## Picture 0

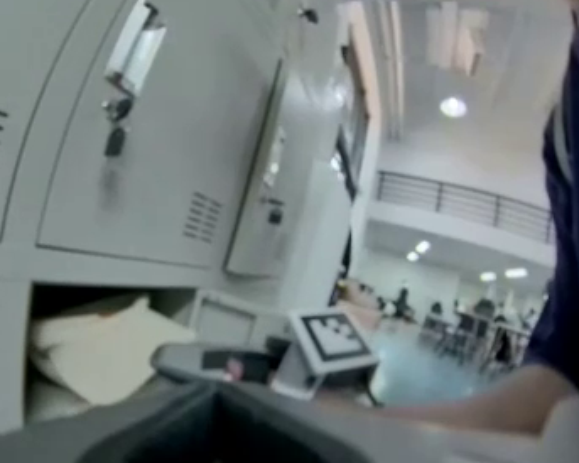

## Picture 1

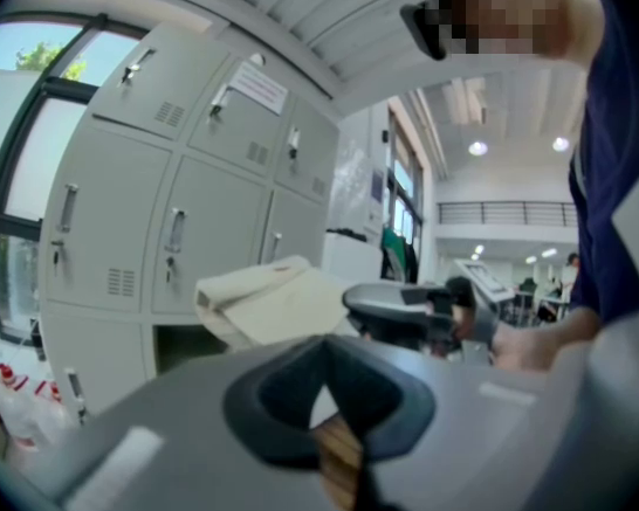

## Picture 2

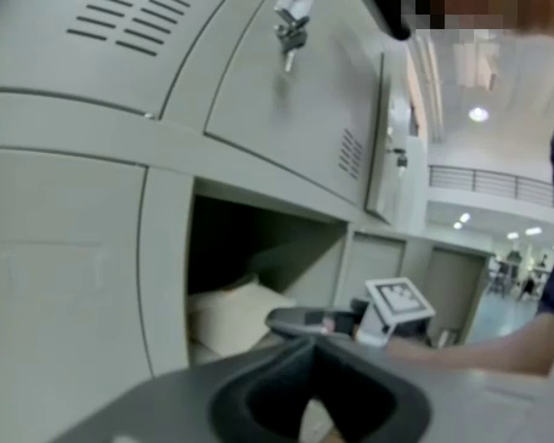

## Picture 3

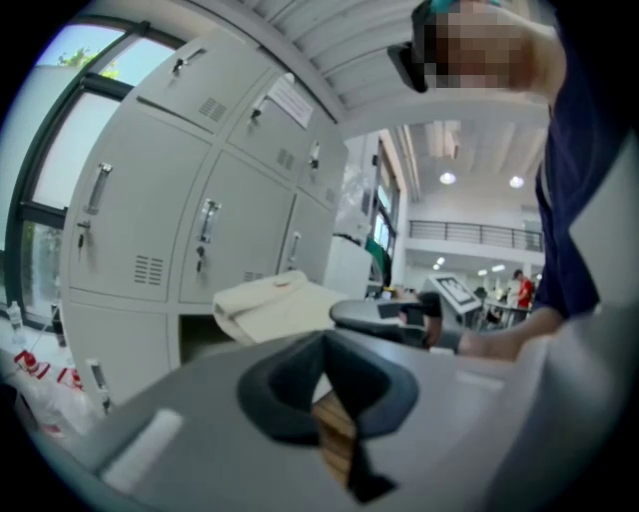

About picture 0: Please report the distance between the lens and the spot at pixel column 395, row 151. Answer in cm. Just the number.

656

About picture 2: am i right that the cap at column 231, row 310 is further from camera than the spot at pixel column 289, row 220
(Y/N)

N.

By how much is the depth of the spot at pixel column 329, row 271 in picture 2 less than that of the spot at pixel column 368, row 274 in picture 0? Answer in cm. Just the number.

640

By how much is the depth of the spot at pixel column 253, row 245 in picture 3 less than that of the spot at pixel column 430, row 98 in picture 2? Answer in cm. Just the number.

303

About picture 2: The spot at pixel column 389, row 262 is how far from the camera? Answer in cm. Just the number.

25

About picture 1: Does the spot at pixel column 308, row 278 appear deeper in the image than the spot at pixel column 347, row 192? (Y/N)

N.

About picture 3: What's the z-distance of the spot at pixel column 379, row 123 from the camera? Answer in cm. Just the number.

118

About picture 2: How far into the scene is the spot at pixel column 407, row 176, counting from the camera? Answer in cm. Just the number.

51

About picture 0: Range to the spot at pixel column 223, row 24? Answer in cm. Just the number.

30

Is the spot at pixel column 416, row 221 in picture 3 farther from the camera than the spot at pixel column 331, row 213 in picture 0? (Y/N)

Y.

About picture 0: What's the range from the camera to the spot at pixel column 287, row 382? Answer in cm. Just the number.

16

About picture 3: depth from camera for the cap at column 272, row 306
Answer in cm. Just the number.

20

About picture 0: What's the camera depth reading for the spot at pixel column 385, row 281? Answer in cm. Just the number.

662

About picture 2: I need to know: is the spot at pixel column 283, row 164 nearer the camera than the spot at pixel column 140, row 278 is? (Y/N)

N.

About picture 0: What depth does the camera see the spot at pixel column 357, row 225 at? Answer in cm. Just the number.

566

